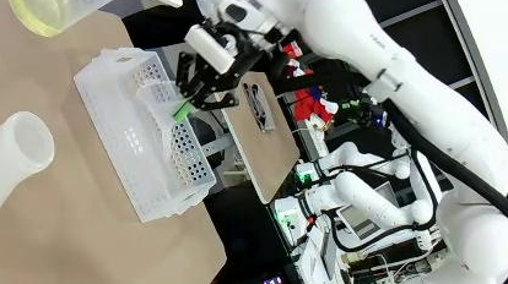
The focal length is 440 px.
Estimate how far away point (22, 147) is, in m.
0.302
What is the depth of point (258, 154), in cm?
191.6
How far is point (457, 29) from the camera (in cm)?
422.9
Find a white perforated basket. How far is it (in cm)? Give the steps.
Pixel: (162, 187)
Endpoints: (110, 50), (185, 211)
Span in pixels = √((185 - 110)² + (211 - 50)²) = 178 px
Actual span ≈ 29.2 cm
Distance from the camera = focal length · actual span / span in pixels = 440 · 29.2 / 178 = 72.2 cm
